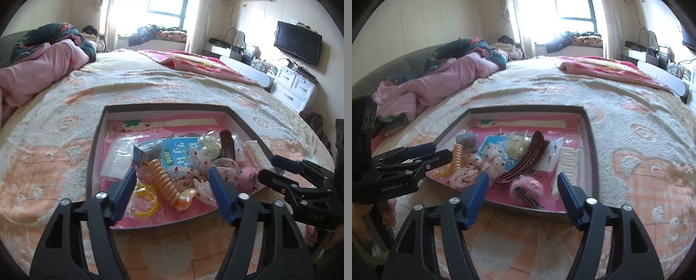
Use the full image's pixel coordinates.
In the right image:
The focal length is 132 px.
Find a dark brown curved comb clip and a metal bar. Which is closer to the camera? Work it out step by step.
Dark brown curved comb clip: pixel (528, 159), depth ≈ 19.1 cm
Metal bar: pixel (527, 197), depth ≈ 13.6 cm
Compare the depths: 13.6 < 19.1
Closer: metal bar
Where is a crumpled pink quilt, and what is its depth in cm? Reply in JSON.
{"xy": [442, 84], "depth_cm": 62.4}
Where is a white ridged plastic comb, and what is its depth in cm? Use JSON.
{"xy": [569, 159], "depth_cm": 15.3}
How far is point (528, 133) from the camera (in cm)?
26.7
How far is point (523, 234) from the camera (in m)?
0.12
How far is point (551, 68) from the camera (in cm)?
76.8
